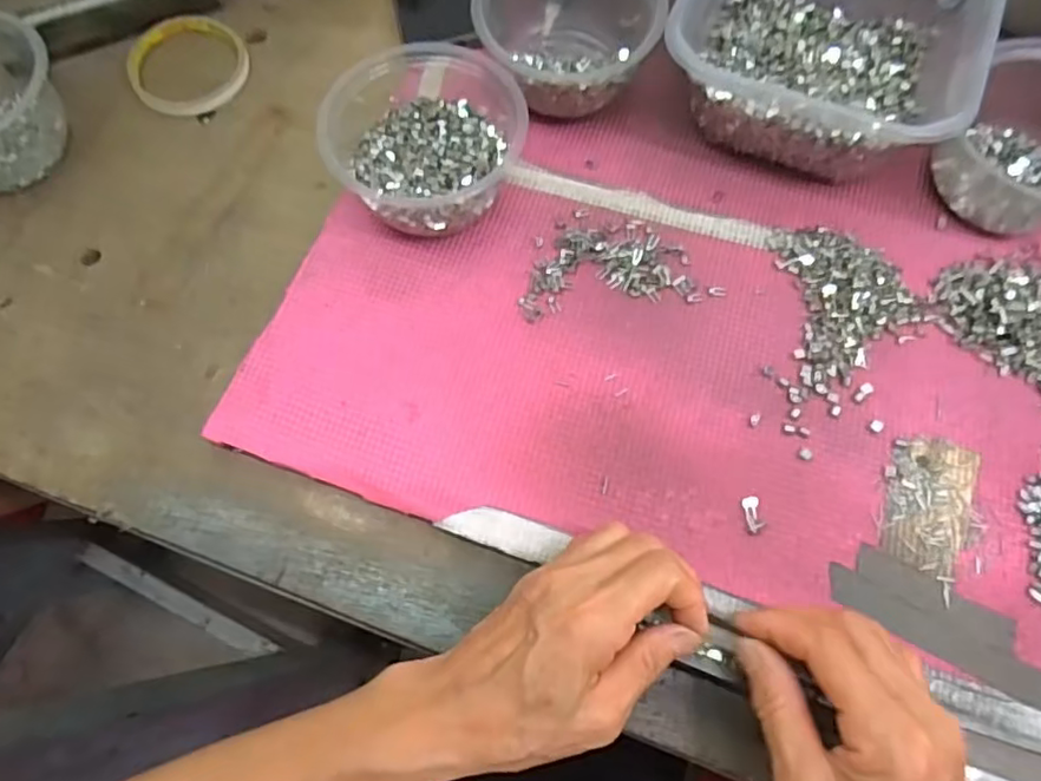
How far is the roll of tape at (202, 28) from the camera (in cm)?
50.0
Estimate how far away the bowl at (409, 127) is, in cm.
42.2
